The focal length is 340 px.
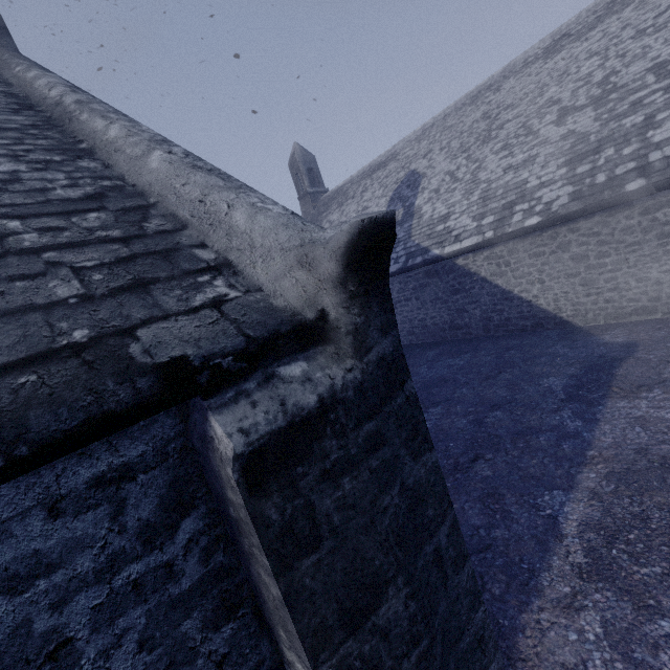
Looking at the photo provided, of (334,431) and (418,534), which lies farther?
(418,534)

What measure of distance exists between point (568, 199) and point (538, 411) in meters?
5.79

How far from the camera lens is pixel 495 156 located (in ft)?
36.2

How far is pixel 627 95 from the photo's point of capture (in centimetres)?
838

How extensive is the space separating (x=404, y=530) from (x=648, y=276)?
899 centimetres

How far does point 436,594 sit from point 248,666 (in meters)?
1.14

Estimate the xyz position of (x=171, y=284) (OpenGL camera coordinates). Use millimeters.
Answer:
(-934, 290, -1910)

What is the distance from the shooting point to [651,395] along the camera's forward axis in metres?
4.96

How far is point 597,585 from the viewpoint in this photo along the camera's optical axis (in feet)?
9.05

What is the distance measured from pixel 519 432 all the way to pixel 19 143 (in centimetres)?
686

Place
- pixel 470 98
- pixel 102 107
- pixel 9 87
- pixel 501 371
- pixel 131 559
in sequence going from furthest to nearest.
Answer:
pixel 470 98 → pixel 501 371 → pixel 9 87 → pixel 102 107 → pixel 131 559

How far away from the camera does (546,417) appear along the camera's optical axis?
530cm

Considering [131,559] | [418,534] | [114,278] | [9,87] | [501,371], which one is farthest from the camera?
[501,371]

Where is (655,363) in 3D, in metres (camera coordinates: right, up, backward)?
(5.53, -0.50, -5.77)

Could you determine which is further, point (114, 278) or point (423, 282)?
point (423, 282)

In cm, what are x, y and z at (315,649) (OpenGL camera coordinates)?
(-9, -144, -154)

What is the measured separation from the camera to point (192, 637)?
1.53 meters

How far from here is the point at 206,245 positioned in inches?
89.5

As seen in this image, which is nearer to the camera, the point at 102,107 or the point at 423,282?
the point at 102,107

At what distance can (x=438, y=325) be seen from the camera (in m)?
11.9

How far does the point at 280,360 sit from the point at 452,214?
1127 cm

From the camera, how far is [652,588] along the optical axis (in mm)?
2607

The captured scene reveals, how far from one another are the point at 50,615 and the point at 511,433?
18.0 ft
